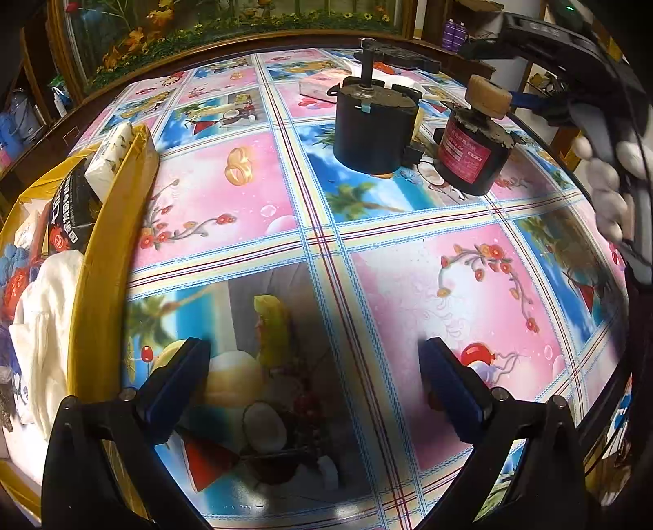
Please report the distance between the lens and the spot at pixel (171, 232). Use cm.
Estimated at 14.9 centimeters.

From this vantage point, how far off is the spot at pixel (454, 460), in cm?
The spot at pixel (454, 460) sits about 8.0 centimeters away.

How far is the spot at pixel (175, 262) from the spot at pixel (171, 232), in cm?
I get 2.7 centimeters.

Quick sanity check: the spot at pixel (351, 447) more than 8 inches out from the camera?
No

